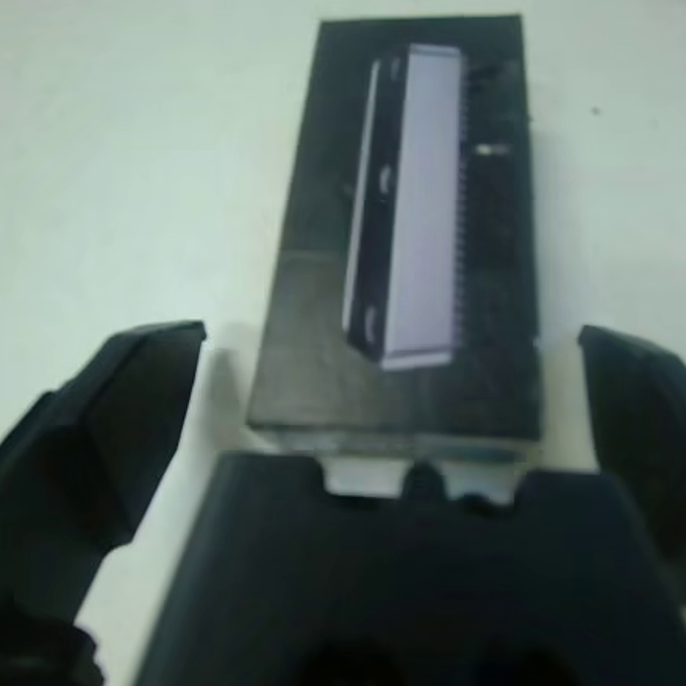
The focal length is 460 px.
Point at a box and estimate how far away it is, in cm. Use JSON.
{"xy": [399, 343], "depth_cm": 9.4}
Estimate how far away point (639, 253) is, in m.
0.13
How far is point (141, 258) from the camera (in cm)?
13.6
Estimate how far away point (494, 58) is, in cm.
12.1
